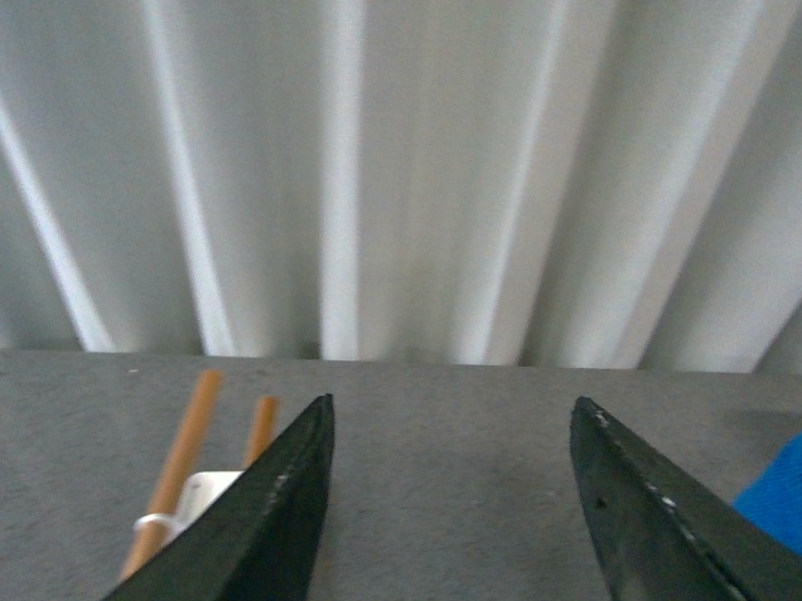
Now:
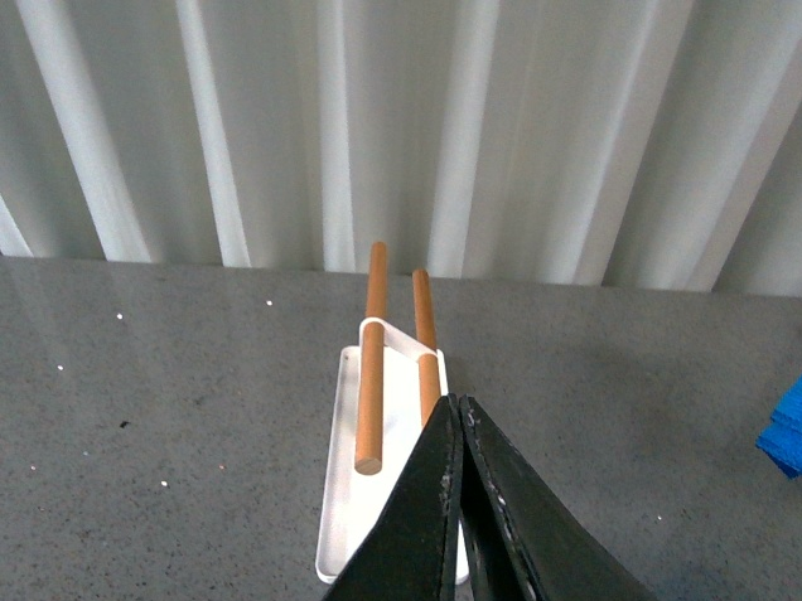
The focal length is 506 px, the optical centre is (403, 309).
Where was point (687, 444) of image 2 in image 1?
[582, 600]
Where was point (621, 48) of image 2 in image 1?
[514, 120]
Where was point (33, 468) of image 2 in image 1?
out of view
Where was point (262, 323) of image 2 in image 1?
[107, 435]
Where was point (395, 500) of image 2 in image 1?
on the gripper
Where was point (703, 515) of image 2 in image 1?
out of view
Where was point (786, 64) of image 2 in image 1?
[697, 144]
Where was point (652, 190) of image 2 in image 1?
[568, 264]
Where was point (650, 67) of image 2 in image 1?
[548, 142]
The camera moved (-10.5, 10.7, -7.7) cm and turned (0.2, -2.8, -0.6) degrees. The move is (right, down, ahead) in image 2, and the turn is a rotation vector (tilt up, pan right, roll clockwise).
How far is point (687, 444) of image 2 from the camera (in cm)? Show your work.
Same point in image 1: (582, 600)
Lens distortion: small
With the camera's turn undone = (582, 600) rotated by (-0.2, 2.8, 0.6) degrees = (608, 610)
Disparity in y = 610 - 444 = 166 px
Pixels from centre = 610 - 309 = 301 px
Depth = (focal length * move down - pixels from centre * move ahead) / disparity = (506 * 10.7 - 301 * (-7.7)) / 166 = (5414.2 - (-2317.7)) / 166 = 7731.9 / 166 = 46.6 cm
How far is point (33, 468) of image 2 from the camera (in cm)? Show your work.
Same point in image 1: out of view, so can't triangulate
Estimated depth: about 40.0 cm
